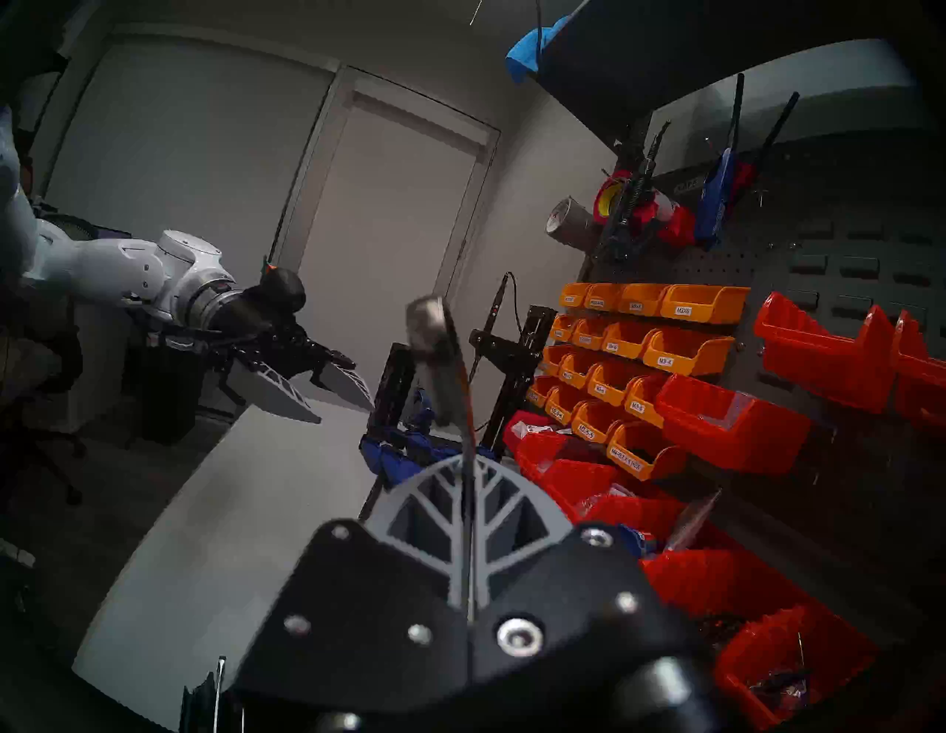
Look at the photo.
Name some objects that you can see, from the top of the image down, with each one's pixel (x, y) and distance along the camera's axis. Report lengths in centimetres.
blue cloth: [521, 60]; 68.9 cm
blue handheld tool: [716, 192]; 43.2 cm
orange plastic bin: [642, 299]; 57.7 cm
orange plastic bin: [709, 304]; 51.0 cm
orange plastic bin: [628, 339]; 61.7 cm
orange plastic bin: [674, 350]; 53.1 cm
orange plastic bin: [553, 356]; 78.4 cm
orange plastic bin: [575, 368]; 72.4 cm
orange plastic bin: [609, 381]; 62.9 cm
orange plastic bin: [642, 393]; 53.3 cm
orange plastic bin: [595, 421]; 62.2 cm
red plastic bin: [749, 434]; 30.6 cm
red plastic bin: [511, 441]; 66.1 cm
orange plastic bin: [640, 448]; 54.4 cm
red plastic bin: [658, 517]; 42.3 cm
red plastic bin: [701, 583]; 31.6 cm

